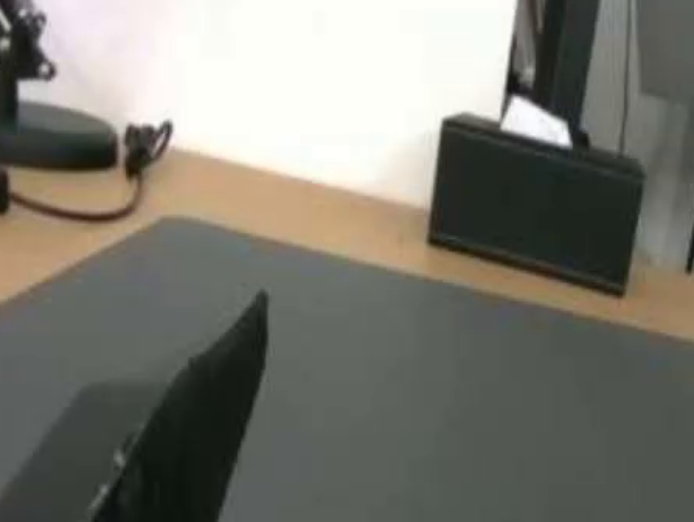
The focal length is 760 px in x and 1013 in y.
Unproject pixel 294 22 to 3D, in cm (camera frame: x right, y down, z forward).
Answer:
(-5.1, -19.1, 85.9)

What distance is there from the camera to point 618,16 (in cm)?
264.2

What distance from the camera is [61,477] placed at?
0.304 feet

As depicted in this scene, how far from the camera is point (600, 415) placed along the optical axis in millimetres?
460

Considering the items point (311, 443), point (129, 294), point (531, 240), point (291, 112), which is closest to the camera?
point (311, 443)

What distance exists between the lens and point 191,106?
89.2cm

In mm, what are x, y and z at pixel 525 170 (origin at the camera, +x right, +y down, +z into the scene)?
(174, -67, 727)

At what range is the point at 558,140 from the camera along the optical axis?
78.6cm

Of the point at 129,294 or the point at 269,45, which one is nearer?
the point at 129,294

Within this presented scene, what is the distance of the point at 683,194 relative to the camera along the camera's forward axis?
107.96 inches

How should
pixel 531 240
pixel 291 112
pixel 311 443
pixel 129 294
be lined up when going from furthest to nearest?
pixel 291 112 > pixel 531 240 > pixel 129 294 > pixel 311 443

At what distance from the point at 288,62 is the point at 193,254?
0.302m

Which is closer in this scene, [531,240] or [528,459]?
[528,459]

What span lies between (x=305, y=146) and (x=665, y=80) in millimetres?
1367

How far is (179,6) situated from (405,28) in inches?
9.57

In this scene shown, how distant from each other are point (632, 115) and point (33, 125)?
2415 mm

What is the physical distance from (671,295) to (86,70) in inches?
26.04

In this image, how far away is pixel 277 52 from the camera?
2.844 ft

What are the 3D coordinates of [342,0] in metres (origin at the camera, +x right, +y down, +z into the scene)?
(0.000, -0.208, 0.847)

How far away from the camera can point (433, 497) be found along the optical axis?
0.352 m

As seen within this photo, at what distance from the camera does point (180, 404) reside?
108 mm

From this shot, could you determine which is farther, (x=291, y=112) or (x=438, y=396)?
(x=291, y=112)

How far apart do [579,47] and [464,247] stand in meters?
0.227
